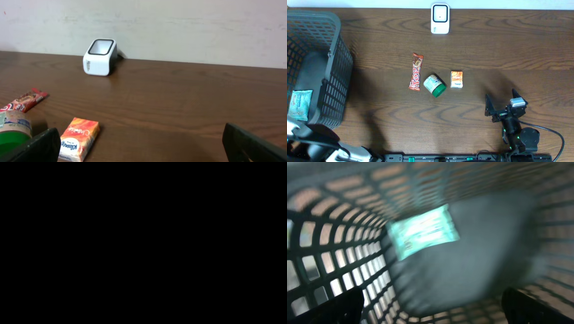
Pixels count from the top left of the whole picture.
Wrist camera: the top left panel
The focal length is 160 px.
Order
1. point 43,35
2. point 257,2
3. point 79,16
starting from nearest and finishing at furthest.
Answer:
point 257,2
point 79,16
point 43,35

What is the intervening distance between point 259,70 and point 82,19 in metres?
0.648

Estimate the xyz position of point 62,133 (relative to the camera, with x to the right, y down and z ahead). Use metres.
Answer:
(-0.160, 0.104, 0.312)

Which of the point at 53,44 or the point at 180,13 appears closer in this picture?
the point at 180,13

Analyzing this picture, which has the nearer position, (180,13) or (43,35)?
(180,13)

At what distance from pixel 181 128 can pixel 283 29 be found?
462 millimetres

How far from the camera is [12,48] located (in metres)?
0.715

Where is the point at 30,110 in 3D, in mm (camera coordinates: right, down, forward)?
(-267, 70, 368)

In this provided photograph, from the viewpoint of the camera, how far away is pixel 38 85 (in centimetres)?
46.7

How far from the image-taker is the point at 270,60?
1.790 feet

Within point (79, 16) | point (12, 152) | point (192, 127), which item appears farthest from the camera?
point (79, 16)

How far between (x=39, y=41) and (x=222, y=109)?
2.407 ft

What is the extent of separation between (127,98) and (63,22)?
0.433 metres

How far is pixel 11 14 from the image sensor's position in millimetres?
634

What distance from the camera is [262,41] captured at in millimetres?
523

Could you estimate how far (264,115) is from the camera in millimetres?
358

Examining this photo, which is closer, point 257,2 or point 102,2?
point 257,2

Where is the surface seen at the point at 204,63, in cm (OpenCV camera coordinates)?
(22.0, -6.4, 59.3)

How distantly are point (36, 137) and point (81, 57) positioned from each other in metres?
0.626

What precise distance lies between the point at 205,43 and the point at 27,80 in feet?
1.952

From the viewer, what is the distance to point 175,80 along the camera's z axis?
0.487 meters

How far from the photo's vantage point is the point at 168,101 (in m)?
0.400

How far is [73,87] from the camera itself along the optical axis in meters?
0.457
